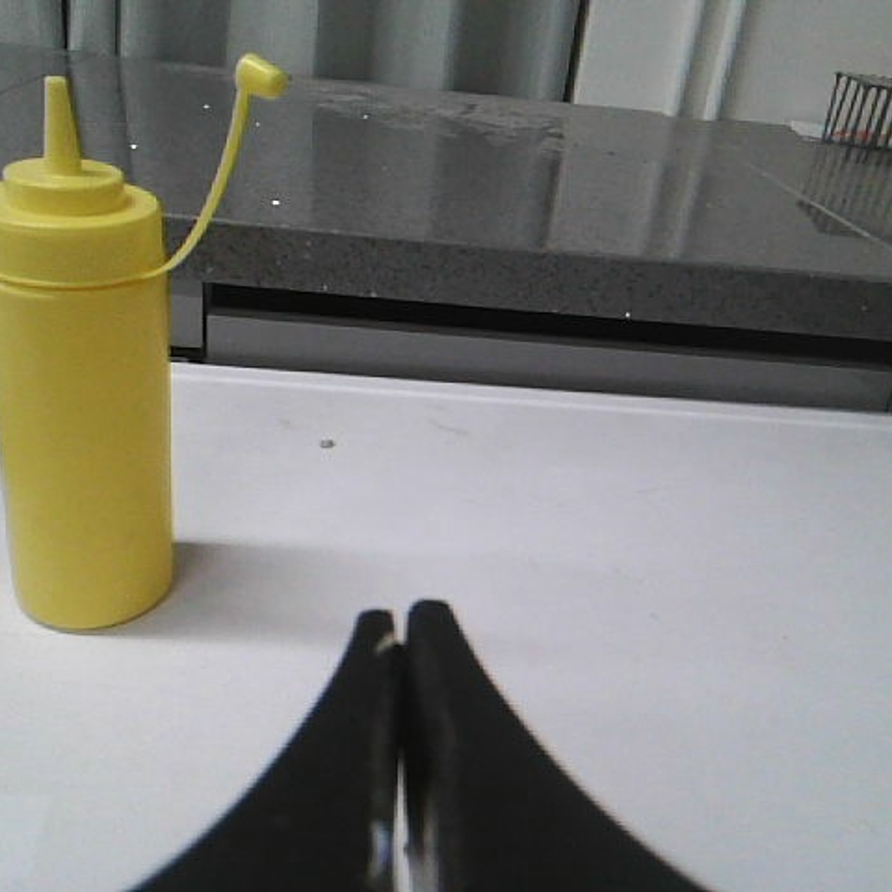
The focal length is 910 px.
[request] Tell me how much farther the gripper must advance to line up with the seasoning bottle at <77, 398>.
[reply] 0.196 m
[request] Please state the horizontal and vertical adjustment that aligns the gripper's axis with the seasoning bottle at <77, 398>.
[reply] Left: 0.115 m, then down: 0.030 m
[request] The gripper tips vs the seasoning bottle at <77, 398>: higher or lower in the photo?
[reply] Lower
